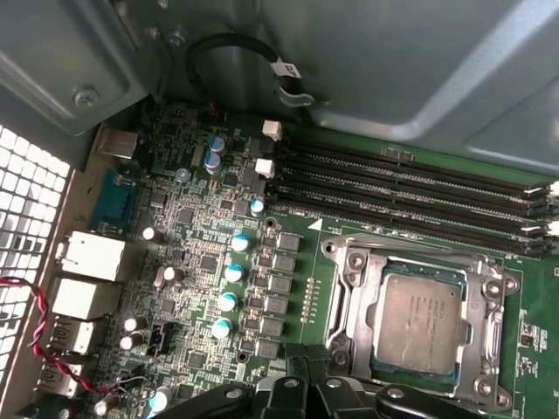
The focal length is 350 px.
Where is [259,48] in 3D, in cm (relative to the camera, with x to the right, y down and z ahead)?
(-0.8, -6.5, 13.4)

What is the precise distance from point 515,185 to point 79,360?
0.756ft

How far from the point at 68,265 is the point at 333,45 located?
0.14 metres

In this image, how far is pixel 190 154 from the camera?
0.18 metres

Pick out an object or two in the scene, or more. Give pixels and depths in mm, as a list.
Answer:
- green motherboard (202, 253): 173 mm
- cpu cover (486, 335): 165 mm

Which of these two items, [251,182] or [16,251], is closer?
[16,251]

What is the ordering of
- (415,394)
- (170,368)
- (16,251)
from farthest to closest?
1. (170,368)
2. (16,251)
3. (415,394)

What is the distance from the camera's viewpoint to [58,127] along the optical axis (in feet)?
0.41

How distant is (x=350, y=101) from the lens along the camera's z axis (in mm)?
168

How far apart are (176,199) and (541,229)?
184 mm

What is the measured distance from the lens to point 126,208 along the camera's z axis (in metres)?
0.17

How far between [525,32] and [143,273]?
17.8 centimetres

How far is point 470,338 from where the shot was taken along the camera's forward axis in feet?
0.54

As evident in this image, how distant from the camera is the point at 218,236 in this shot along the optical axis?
175mm

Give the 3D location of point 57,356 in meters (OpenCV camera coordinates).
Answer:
(-0.096, 0.062, 0.148)

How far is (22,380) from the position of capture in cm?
13.5

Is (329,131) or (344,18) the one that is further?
(329,131)

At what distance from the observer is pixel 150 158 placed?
17.9cm
